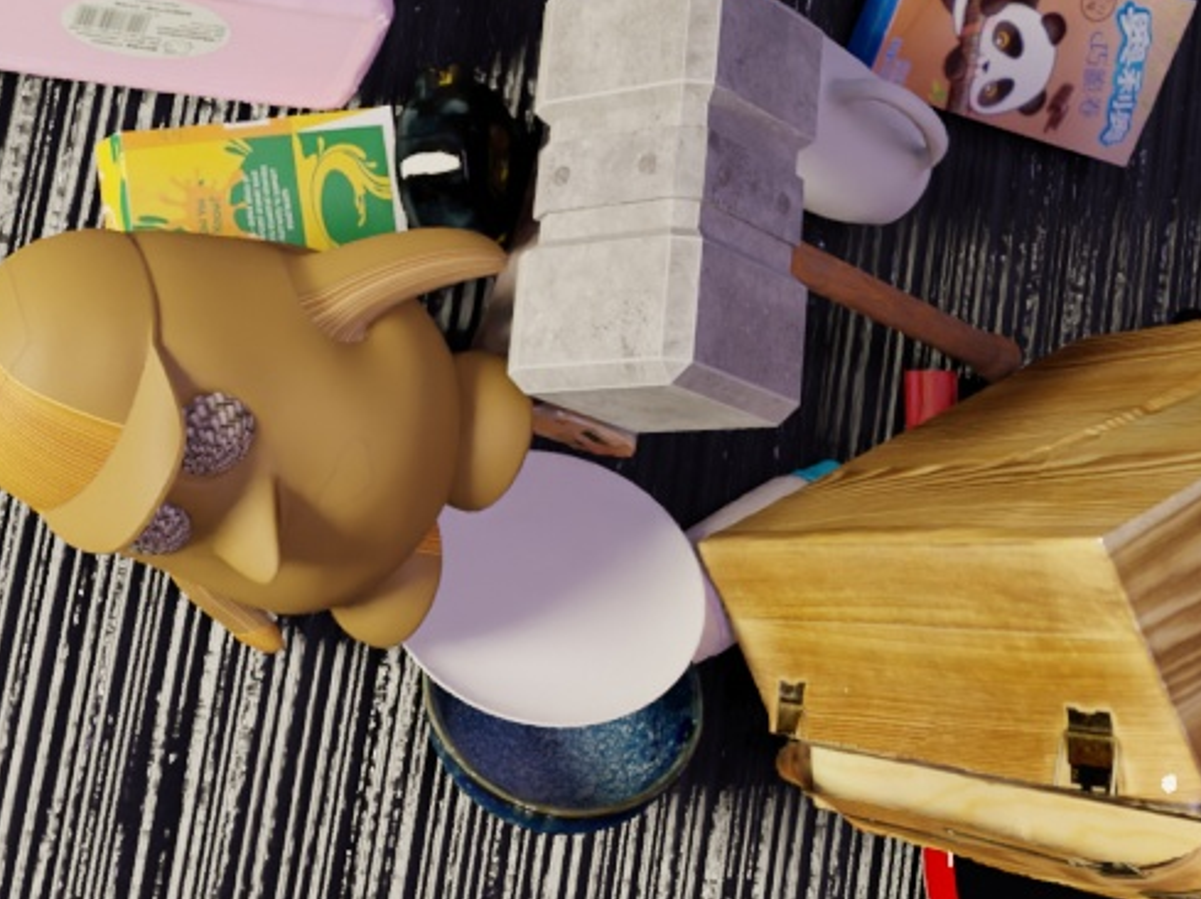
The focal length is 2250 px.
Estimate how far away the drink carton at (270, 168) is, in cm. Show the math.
Edge pixels: (101, 203), (399, 173)
Actual size ~ 12.2 cm
Apparent size = sqrt((399 - 101)**2 + (203 - 173)**2) = 300 px
Distance = focal length * actual size / apparent size = 2250 * 12.2 / 300 = 91.5 cm
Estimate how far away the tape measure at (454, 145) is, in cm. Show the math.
Edge pixels: (456, 67), (456, 229)
Actual size ~ 6.7 cm
Apparent size = 229 - 67 = 162 px
Distance = focal length * actual size / apparent size = 2250 * 6.7 / 162 = 93.1 cm
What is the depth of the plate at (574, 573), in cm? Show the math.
Edge pixels: (401, 644), (700, 642)
Actual size ~ 12.3 cm
Apparent size = sqrt((700 - 401)**2 + (644 - 642)**2) = 299 px
Distance = focal length * actual size / apparent size = 2250 * 12.3 / 299 = 92.6 cm
